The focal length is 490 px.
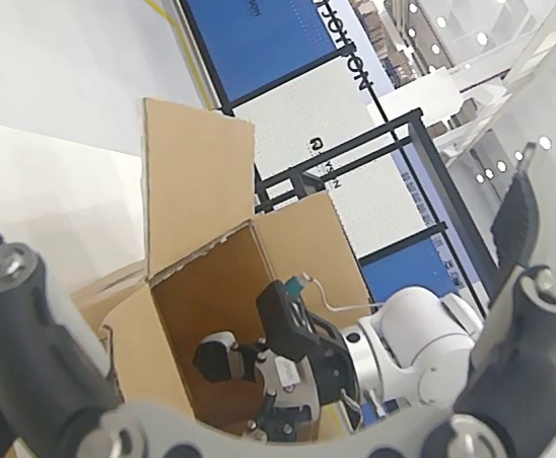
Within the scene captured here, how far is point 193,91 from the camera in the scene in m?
3.400

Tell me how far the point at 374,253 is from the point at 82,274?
288.4 cm

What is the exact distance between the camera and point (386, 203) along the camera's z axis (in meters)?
3.269

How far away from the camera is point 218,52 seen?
3.810 metres

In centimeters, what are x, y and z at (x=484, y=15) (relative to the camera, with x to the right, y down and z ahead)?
(287.1, -290.3, 621.7)

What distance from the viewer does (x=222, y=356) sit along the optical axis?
0.536 meters

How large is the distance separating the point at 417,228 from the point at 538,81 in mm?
4995

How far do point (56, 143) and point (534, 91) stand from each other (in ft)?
25.184

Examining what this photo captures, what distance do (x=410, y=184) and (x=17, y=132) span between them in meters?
2.975

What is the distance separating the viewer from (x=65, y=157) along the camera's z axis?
556 millimetres

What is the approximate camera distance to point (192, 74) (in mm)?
3553

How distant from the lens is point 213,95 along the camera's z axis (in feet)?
12.470

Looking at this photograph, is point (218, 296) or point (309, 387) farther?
point (218, 296)

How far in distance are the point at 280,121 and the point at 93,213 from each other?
313.4cm

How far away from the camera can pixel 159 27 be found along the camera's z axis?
3212 mm

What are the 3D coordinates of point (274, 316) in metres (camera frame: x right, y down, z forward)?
(-0.003, 0.076, 0.457)

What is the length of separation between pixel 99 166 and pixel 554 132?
7586mm

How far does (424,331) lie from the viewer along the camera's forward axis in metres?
0.512

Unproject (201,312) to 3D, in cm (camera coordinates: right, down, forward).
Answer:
(-9.5, 10.1, 63.6)
